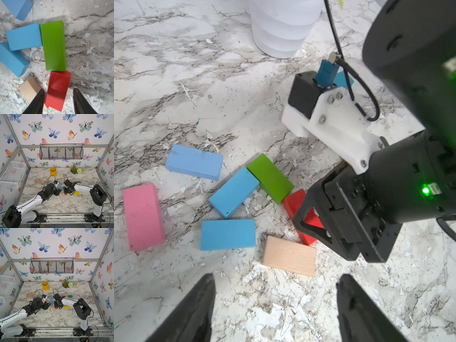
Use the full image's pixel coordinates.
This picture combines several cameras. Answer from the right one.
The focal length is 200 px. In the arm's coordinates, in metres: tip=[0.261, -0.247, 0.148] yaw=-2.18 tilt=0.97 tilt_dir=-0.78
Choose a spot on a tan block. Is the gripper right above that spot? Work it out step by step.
Tan block: at (289, 255)
Spot straight below the gripper: (244, 280)
Gap right in the picture ≈ 0.046 m
Gap up in the picture ≈ 0.023 m
Picture right, in the arm's axes = (cos(yaw), sin(yaw)) = (cos(-2.18), sin(-2.18)) = (-0.572, -0.820)
Picture up, in the arm's axes = (-sin(yaw), cos(yaw)) = (0.820, -0.572)
Move = gap right × picture right + gap up × picture up = 0.046 × (-0.572, -0.820) + 0.023 × (0.820, -0.572) = (-0.007, -0.051) m
New position = tip + move = (0.261, -0.247) + (-0.007, -0.051) = (0.254, -0.298) m
Length of the move = √((-0.007)² + (-0.051)²) = 0.051 m
Lined up (within 0.02 m)? 0.051 ≥ 0.02, so no
